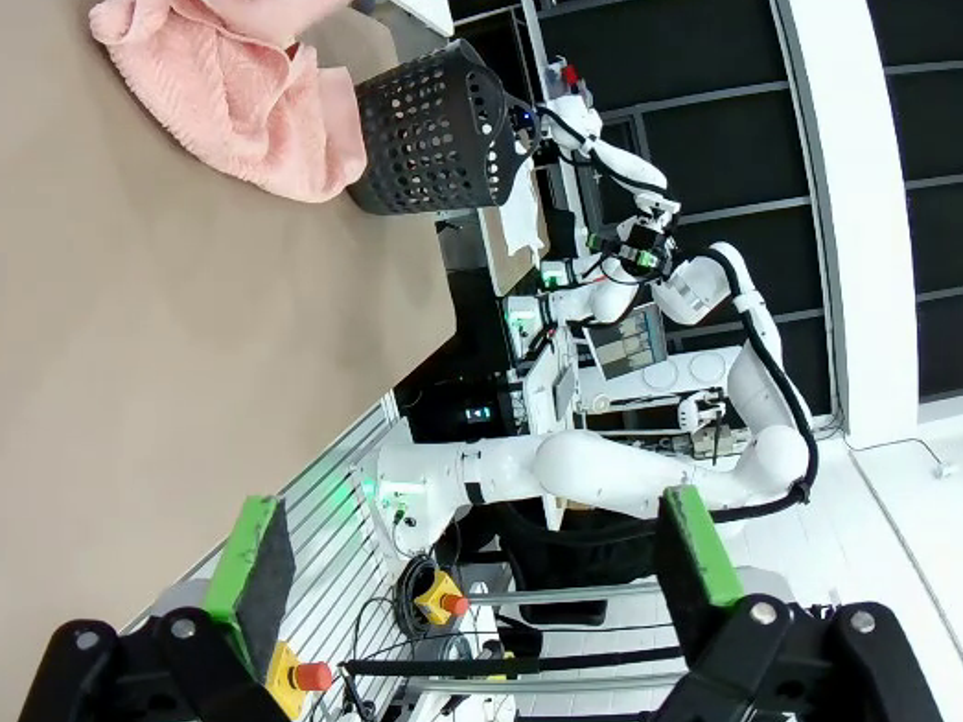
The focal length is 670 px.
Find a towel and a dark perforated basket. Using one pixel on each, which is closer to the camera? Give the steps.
Towel: pixel (197, 35), depth ≈ 54.7 cm
Dark perforated basket: pixel (439, 140), depth ≈ 80.7 cm
Comparison: 54.7 < 80.7
Closer to the camera: towel
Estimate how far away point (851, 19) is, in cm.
353.4
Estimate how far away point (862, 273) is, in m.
3.977
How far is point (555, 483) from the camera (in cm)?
101.7
